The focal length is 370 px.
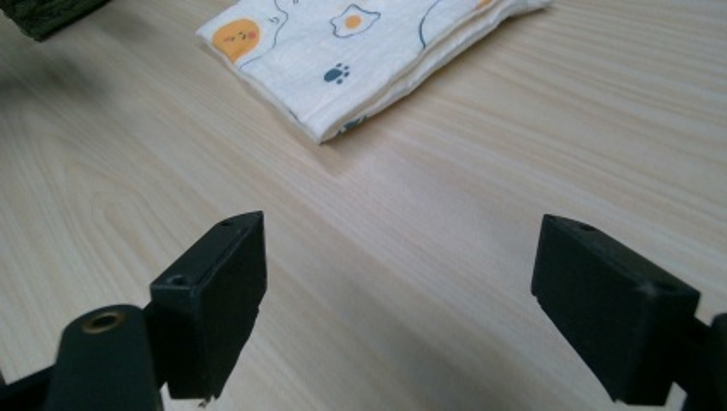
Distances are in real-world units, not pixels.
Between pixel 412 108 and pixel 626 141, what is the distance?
0.096m

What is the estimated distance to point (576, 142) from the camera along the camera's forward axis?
162 mm

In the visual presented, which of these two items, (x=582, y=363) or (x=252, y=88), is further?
(x=252, y=88)

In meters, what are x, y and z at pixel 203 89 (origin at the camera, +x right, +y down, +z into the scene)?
(-0.098, -0.071, 0.228)

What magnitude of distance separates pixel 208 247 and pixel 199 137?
0.496ft

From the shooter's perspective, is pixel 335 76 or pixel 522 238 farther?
pixel 335 76

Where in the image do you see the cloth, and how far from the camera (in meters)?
(369, 43), 0.199 meters

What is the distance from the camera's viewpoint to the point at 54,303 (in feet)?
0.550

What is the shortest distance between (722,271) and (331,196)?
146 mm

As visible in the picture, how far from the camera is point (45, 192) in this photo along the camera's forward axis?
0.679 ft

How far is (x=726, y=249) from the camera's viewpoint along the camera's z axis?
0.129 metres

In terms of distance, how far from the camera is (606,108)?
0.169 m

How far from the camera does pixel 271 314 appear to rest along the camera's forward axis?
0.147m

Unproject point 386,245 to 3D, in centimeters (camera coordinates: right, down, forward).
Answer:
(1.0, 1.7, 15.3)

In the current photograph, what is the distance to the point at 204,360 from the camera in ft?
0.212

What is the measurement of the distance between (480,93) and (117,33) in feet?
0.912

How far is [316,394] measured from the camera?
5.06 inches

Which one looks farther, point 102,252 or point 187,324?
point 102,252
